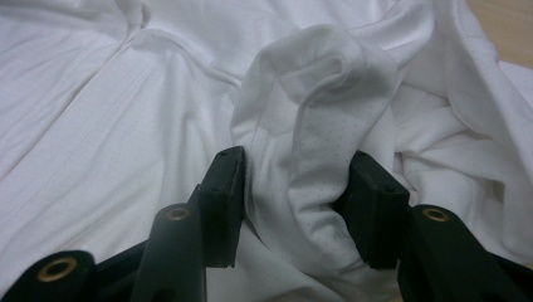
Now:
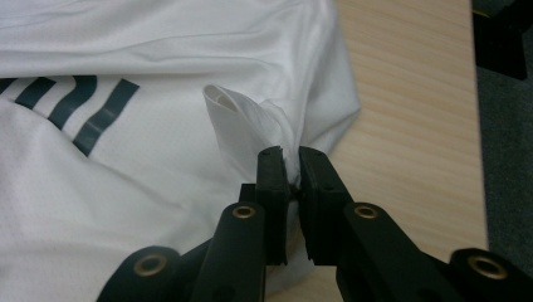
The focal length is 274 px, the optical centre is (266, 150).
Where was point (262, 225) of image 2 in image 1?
on the gripper
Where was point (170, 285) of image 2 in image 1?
on the gripper
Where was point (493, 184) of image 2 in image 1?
out of view
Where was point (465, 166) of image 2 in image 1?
out of view
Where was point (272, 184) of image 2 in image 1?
on the gripper
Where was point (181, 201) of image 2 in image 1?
[466, 101]
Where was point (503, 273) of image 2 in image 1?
on the gripper
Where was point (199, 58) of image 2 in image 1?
out of view
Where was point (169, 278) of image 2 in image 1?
on the gripper
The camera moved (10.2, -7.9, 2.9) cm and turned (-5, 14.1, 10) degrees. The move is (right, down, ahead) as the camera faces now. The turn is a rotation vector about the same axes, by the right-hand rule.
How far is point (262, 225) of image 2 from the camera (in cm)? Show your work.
Same point in image 1: it moves with the camera, so can't triangulate
Estimated depth ≈ 6.4 cm
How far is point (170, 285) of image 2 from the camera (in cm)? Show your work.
Same point in image 1: it moves with the camera, so can't triangulate
Estimated depth ≈ 5.2 cm
